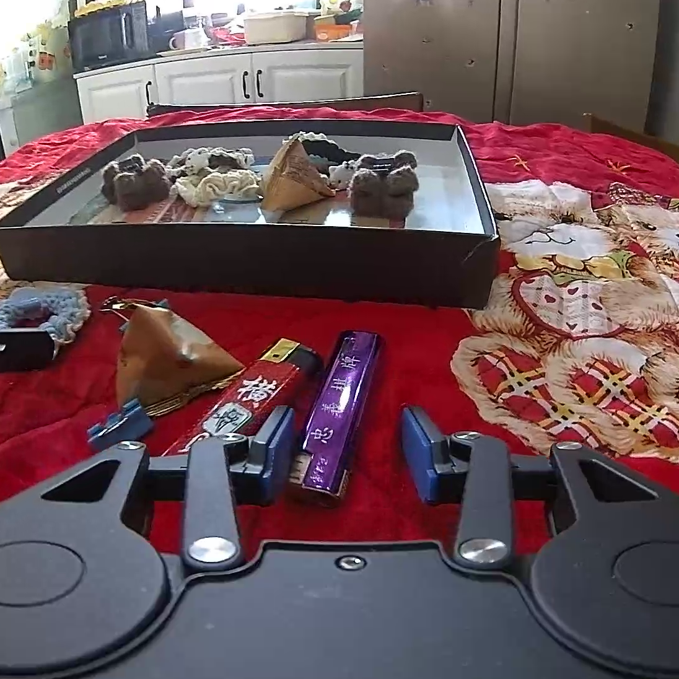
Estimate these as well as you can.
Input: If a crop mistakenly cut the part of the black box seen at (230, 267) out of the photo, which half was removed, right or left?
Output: left
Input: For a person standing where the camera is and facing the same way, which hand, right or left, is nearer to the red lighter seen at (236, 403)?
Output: left
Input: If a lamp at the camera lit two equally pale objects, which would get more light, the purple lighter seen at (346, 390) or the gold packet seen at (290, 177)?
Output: the purple lighter
